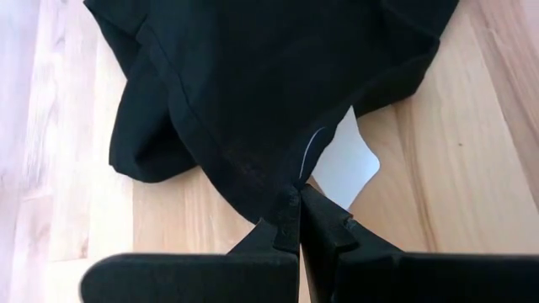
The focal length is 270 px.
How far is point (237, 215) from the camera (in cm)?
18.2
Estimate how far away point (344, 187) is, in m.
0.155
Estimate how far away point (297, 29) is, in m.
0.173
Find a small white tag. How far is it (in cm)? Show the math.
Pixel: (347, 167)
Edges: (329, 144), (372, 176)
Apparent size = sqrt((372 - 329)^2 + (176 - 144)^2) = 54 px
Actual size ≈ 3.1 cm
Distance = focal length * actual size / apparent size = 270 * 3.1 / 54 = 15.5 cm
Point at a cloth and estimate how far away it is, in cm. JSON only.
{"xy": [249, 71], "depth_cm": 17.5}
